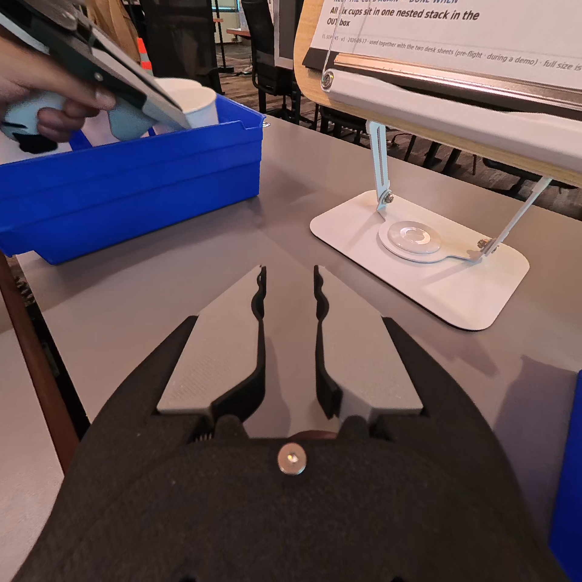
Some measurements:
Question: I want to know how far the point at (390, 107) is from the camera. Give it in centimetres.
Answer: I'd say 17.1 cm.

Question: How much depth separates the point at (576, 430) from the bare grey table located at (283, 201), in centimetres?
Answer: The gap is 20.1 cm.

Question: how far the point at (279, 78) from the bare grey table located at (283, 201)
Give it in centimetres.
Answer: 262.8 cm

Question: Which one is closer to the lens, the point at (107, 20) or the point at (128, 405), in this image?
Answer: That would be the point at (128, 405).

